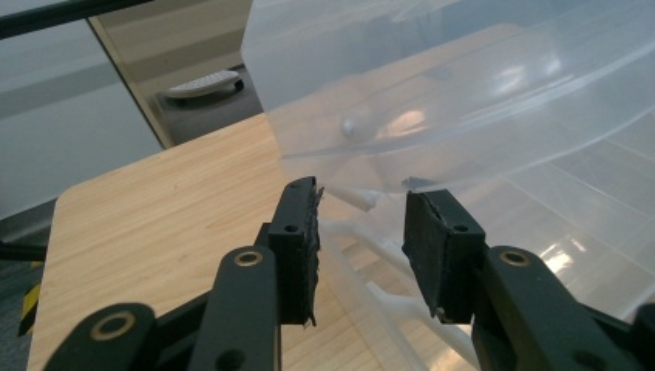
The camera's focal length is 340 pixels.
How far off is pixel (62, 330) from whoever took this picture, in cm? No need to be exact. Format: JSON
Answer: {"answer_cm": 28}
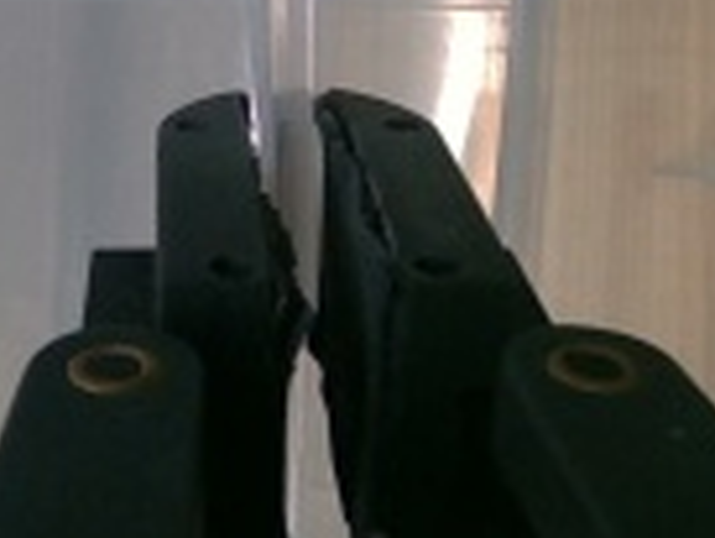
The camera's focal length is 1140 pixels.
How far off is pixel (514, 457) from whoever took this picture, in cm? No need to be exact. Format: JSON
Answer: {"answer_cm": 7}
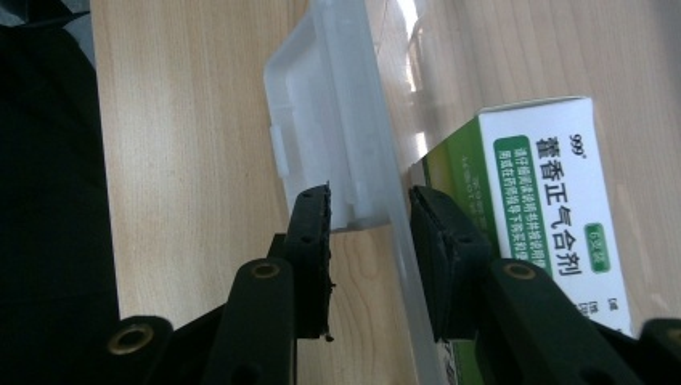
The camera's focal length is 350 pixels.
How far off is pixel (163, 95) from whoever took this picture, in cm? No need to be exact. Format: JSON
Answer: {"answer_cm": 19}
